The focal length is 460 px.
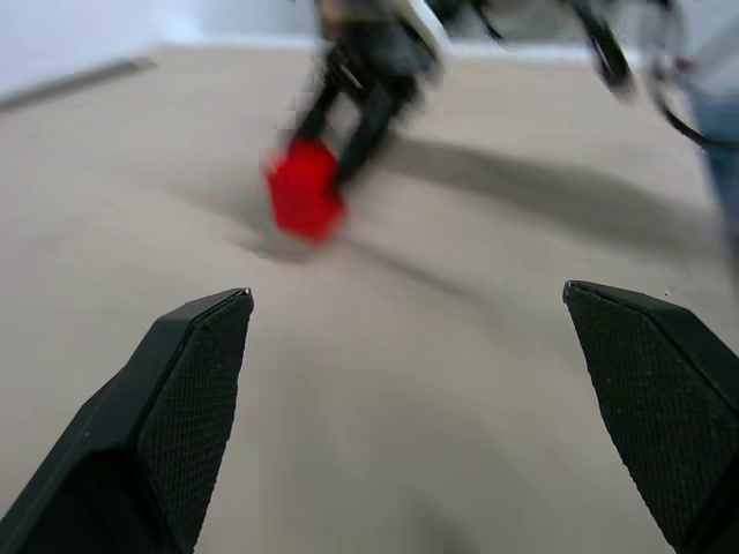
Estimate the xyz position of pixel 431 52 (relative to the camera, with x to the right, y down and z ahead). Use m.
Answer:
(0.032, -0.119, 0.237)

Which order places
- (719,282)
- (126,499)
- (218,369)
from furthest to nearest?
(719,282), (218,369), (126,499)

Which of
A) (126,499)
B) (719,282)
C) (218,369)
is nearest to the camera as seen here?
(126,499)

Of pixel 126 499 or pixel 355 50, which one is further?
pixel 355 50

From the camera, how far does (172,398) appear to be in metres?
0.064

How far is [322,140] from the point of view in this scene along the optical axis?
0.260m

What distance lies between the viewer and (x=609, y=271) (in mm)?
242

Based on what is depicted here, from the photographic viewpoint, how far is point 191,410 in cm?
6.9

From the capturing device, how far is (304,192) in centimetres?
23.9

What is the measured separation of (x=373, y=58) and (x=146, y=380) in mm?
218

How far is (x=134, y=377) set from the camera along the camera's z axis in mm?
64

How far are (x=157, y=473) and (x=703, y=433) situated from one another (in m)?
0.074

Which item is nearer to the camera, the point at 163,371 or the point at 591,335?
the point at 163,371

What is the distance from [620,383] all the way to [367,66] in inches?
8.27

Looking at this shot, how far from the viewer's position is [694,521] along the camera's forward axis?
0.063m

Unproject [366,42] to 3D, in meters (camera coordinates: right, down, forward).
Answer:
(-0.002, -0.123, 0.234)

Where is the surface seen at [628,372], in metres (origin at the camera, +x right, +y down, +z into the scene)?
(0.045, 0.016, 0.079)

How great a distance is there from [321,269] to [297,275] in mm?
14

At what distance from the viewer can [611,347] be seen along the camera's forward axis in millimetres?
84

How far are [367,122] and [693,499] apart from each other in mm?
217

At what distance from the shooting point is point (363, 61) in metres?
0.238

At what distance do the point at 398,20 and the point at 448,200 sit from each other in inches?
4.63

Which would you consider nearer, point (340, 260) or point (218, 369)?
point (218, 369)
